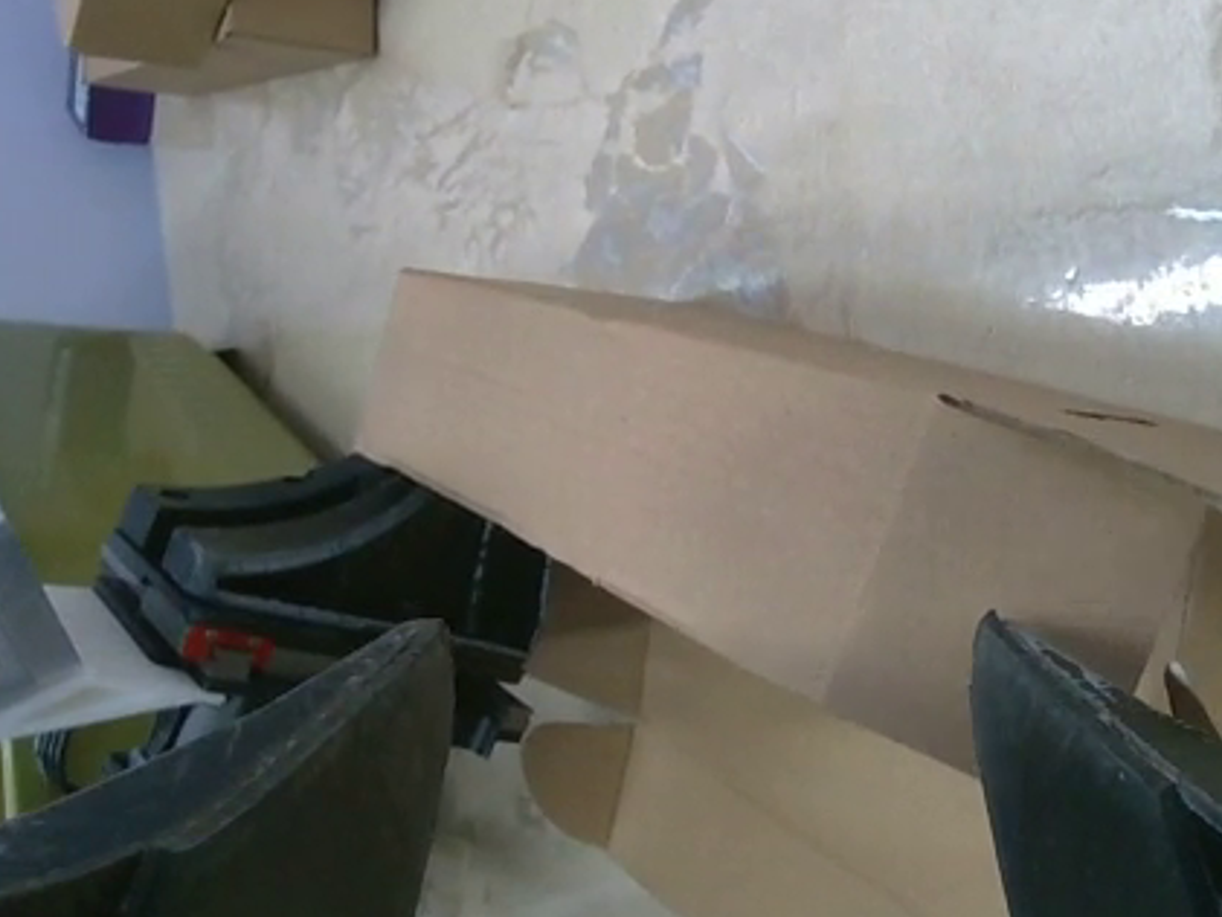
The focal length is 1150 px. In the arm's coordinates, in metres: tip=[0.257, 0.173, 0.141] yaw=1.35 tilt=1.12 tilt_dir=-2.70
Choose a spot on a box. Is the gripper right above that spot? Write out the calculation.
Box: pixel (724, 491)
Going straight down, the gripper lands at: (863, 617)
Error right in the picture ≈ -0.032 m
Error up in the picture ≈ 0.016 m
Picture right, in the arm's axes = (cos(yaw), sin(yaw)) = (cos(1.35), sin(1.35)) = (0.219, 0.976)
Picture up, in the arm's axes = (-sin(yaw), cos(yaw)) = (-0.976, 0.219)
Move = error right · picture right + error up · picture up = -0.032 · (0.219, 0.976) + 0.016 · (-0.976, 0.219) = (-0.023, -0.028) m
Target = tip + move = (0.257, 0.173) + (-0.023, -0.028) = (0.234, 0.145) m
Length of the move = √((-0.023)² + (-0.028)²) = 0.036 m
Lined up (within 0.02 m)? 0.036 ≥ 0.02, so no
